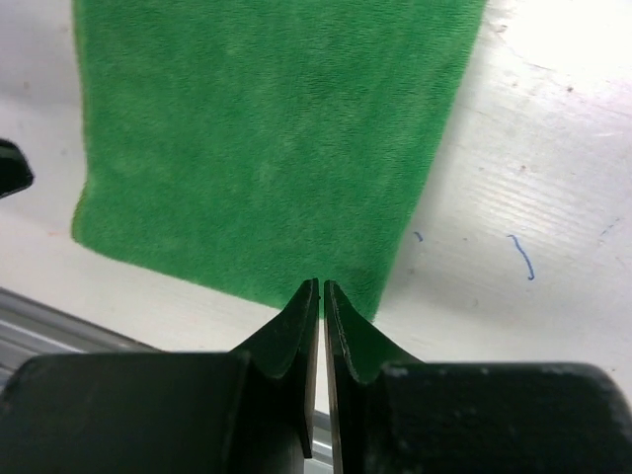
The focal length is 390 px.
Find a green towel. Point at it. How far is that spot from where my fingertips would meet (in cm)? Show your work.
Where the fingertips would meet: pixel (320, 290), depth ~ 14.9 cm
Green towel: pixel (264, 133), depth ~ 15.5 cm
Ahead = object depth - fingertip depth = 15.5 - 14.9 = 0.6 cm
Right of the fingertips ~ -2.2 cm
Down from the fingertips ~ -6.2 cm
Total distance = sqrt(ahead**2 + right**2 + down**2) = sqrt(0.6**2 + (-2.2)**2 + (-6.2)**2) = 6.6 cm
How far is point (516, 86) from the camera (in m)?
0.138
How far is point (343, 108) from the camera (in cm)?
14.5
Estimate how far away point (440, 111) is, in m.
0.142
